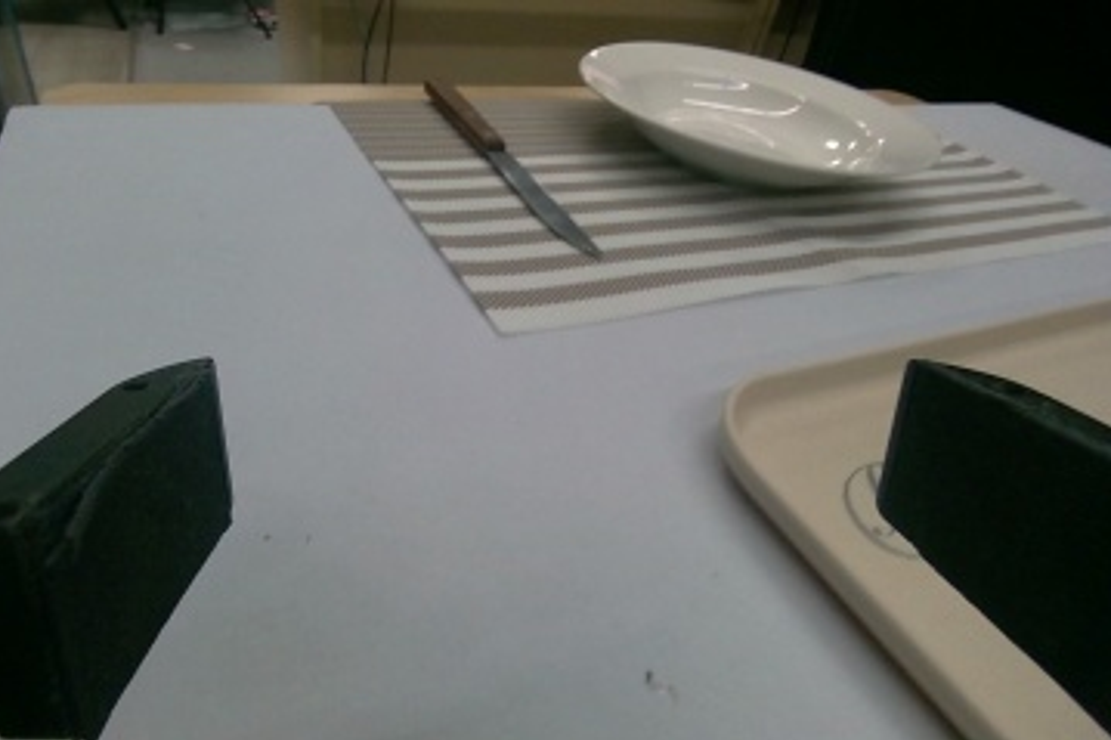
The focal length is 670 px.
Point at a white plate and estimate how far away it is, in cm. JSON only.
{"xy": [756, 106], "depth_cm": 45.8}
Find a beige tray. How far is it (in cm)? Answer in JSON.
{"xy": [830, 465], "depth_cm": 20.5}
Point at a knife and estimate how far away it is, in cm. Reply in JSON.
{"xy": [512, 168], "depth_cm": 35.0}
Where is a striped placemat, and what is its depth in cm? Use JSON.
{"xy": [784, 233], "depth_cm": 34.0}
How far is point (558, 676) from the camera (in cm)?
14.7
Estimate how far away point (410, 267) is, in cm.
26.6
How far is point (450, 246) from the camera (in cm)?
28.1
